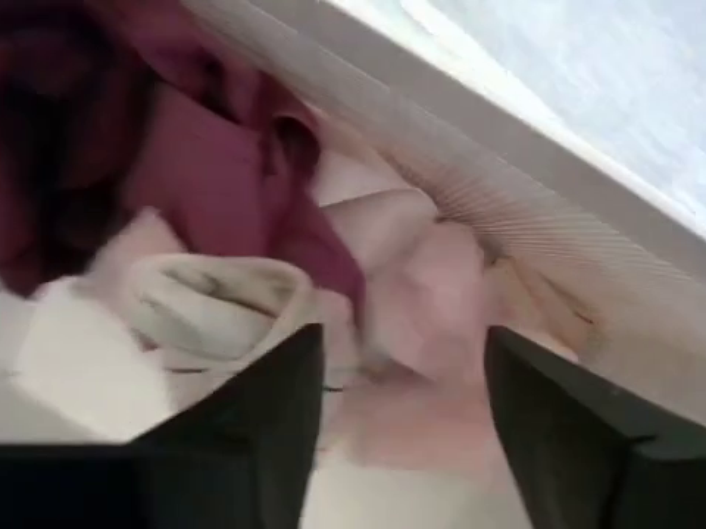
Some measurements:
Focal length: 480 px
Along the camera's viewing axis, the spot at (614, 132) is 12 inches out.
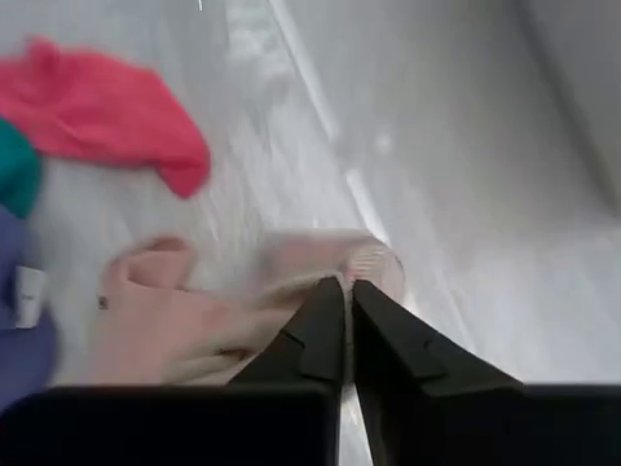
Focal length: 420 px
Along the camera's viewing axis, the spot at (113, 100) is 10 inches out.
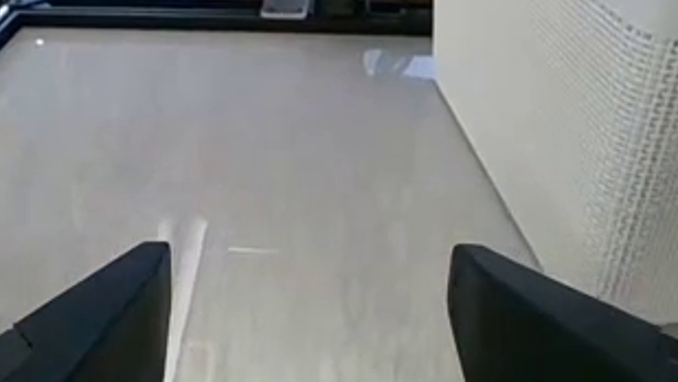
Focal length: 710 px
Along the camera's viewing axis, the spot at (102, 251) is 19 inches out.
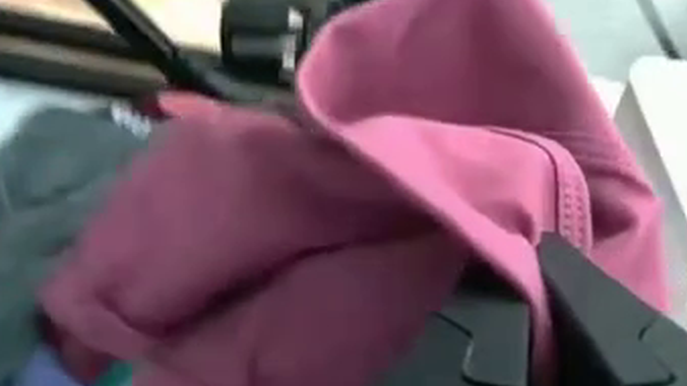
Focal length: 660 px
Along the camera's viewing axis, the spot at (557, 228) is 4 inches out.
